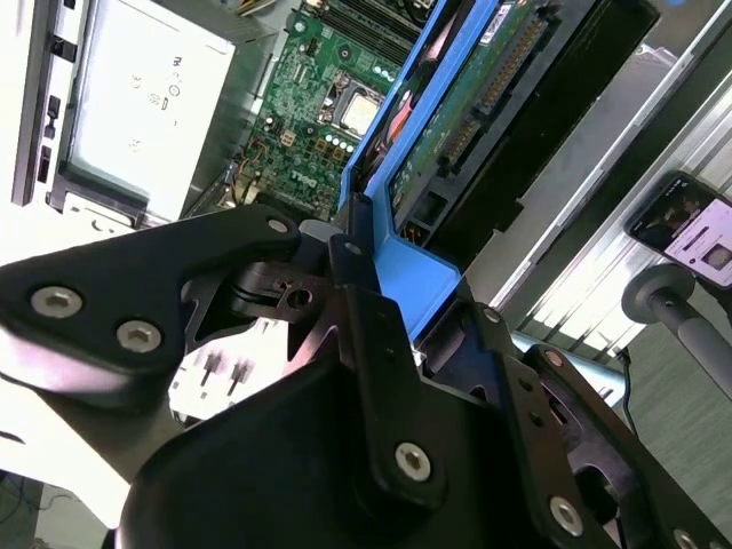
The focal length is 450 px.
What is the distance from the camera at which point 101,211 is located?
300mm

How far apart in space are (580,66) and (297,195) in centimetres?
36.7

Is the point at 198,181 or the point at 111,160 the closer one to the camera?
the point at 111,160

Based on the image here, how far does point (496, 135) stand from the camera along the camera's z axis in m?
0.121

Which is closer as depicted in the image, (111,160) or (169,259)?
(169,259)

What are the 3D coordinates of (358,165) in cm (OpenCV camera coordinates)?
(-0.3, -5.4, 22.8)

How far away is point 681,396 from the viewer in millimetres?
1739

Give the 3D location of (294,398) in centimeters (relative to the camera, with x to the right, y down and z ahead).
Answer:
(-1.2, 2.1, 7.4)

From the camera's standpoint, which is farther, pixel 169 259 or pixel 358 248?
pixel 358 248

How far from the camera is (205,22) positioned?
0.275m

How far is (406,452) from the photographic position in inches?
2.63

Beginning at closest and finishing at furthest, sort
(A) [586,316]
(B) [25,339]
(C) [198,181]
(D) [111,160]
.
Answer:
(B) [25,339]
(D) [111,160]
(C) [198,181]
(A) [586,316]

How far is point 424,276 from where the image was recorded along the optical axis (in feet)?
0.429

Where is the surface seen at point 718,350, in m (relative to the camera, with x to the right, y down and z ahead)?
(0.361, 0.080, 0.457)

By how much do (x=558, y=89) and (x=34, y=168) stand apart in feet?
1.038

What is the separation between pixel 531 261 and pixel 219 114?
238 mm

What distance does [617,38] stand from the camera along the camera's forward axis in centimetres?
10.6

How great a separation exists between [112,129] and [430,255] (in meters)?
0.253

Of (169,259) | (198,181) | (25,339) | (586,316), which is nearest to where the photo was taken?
(25,339)

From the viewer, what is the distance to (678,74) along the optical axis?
26.0cm

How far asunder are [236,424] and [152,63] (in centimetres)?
27.0

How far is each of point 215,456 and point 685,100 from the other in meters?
0.314

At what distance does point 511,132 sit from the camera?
0.120 meters
